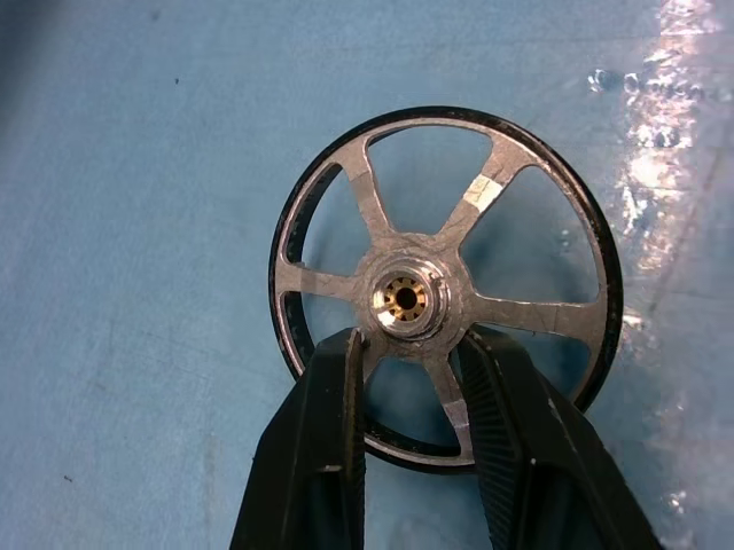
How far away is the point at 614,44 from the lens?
13.2cm

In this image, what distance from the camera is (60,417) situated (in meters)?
0.183

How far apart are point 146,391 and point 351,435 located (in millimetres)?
131

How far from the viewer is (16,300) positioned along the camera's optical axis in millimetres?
215

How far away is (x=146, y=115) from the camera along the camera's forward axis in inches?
8.43

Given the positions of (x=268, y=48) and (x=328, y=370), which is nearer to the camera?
(x=328, y=370)

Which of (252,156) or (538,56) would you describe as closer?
(538,56)

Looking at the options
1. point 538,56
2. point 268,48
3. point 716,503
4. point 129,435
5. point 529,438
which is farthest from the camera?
point 268,48

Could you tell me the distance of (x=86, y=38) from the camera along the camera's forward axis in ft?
0.850

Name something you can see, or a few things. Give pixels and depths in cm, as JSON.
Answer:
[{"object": "spoked rotor", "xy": [442, 292], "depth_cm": 9.4}]

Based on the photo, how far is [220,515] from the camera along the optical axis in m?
0.143

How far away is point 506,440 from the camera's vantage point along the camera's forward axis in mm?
67

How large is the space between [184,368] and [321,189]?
0.094 meters

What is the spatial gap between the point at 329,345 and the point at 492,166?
0.050 m

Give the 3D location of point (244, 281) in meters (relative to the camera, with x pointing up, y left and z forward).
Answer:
(0.000, 0.044, 0.163)

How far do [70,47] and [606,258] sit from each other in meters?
0.315

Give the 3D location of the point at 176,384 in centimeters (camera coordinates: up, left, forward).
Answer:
(-3.8, 7.0, 16.4)

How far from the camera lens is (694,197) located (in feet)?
0.375
